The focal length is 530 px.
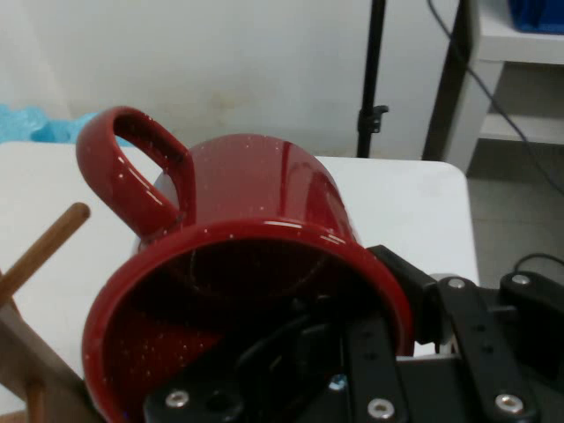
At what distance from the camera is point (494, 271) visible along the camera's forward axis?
1.169 m

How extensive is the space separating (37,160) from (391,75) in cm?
66.2

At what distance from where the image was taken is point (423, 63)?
3.306 ft

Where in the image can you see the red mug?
[256, 237]

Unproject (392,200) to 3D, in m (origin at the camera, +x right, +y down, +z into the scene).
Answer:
(0.124, -0.012, 0.603)

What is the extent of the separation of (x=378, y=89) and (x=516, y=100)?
34.5 centimetres

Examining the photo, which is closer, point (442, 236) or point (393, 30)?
point (442, 236)

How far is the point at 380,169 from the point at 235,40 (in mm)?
499

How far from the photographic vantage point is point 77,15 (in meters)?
0.984

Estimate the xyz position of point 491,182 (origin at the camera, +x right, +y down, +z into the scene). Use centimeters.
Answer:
(51.9, -7.0, 133.5)

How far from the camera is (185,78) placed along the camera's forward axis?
3.526 feet

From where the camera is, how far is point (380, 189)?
24.15 inches

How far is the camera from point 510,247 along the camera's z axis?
3.978ft

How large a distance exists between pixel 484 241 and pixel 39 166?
952 mm

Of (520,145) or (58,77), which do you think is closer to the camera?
(58,77)

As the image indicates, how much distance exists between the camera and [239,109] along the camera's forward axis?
44.30 inches

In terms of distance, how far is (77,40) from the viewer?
1.025 m

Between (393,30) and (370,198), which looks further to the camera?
(393,30)
